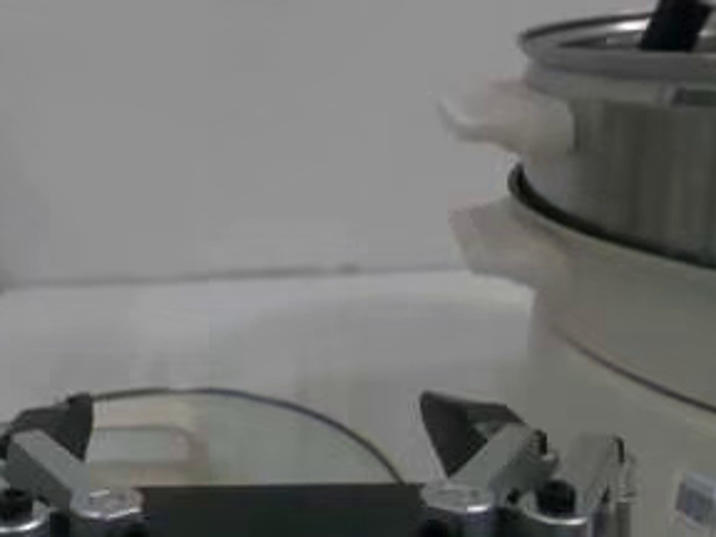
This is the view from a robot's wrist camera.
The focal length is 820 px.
Q1. Work out how far point (590, 237) is from the camera's viewpoint. Reply in plain English.
A1. The distance between the lens and point (590, 237) is 339 mm.

Q2. 300 mm: is point (215, 18) farther than that from the camera? Answer yes or no.
A2. Yes.

Q3. Quick check: how far is point (267, 321) from point (590, 237)? Reply in plain English.
A3. Taking depth into account, point (267, 321) and point (590, 237) are 339 mm apart.

Q4. Please tell me the depth of point (361, 426) as seen from the camera. Reply in plain English.
A4. Point (361, 426) has a depth from the camera of 492 mm.

Q5. Tell me whether point (190, 341) is closer to the camera than point (530, 197). Answer yes or no.
A5. No.

